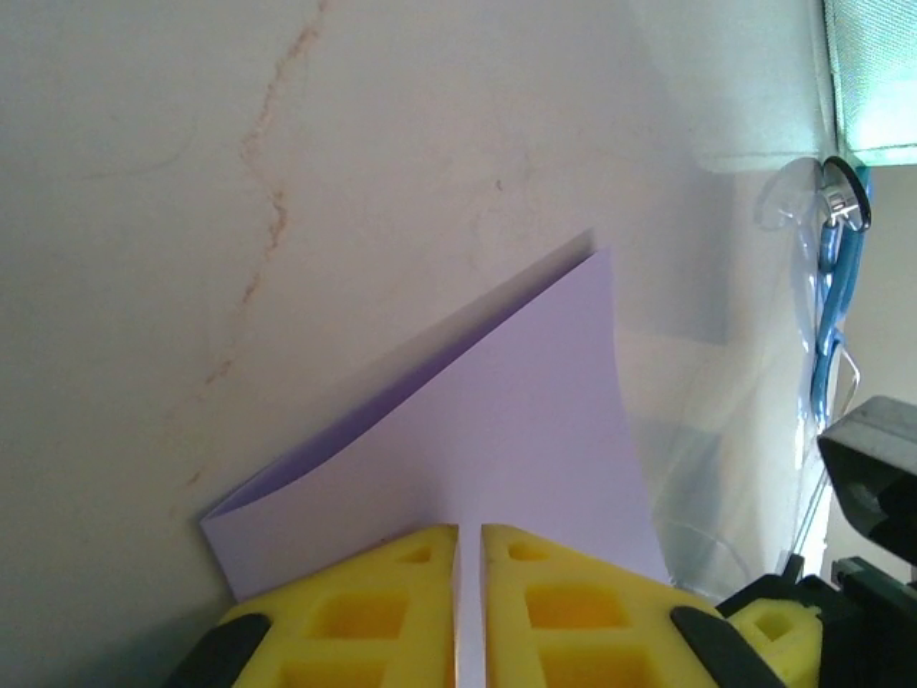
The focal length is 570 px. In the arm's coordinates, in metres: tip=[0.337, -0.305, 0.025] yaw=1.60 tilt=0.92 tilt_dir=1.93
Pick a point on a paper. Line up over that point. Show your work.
Paper: at (513, 437)
Going straight down, the gripper lands at: (435, 538)
Gap right in the picture ≈ 0.022 m
Gap up in the picture ≈ 0.011 m
Picture right, in the arm's axes = (cos(yaw), sin(yaw)) = (cos(1.60), sin(1.60)) = (-0.029, 1.000)
Picture up, in the arm's axes = (-sin(yaw), cos(yaw)) = (-1.000, -0.029)
Move = gap right * picture right + gap up * picture up = 0.022 * (-0.029, 1.000) + 0.011 * (-1.000, -0.029) = (-0.012, 0.022) m
Target = tip + move = (0.337, -0.305) + (-0.012, 0.022) = (0.325, -0.283) m
Length of the move = sqrt((-0.012)^2 + 0.022^2) = 0.025 m
Lined up already (within 0.02 m)? 0.025 >= 0.02, so no
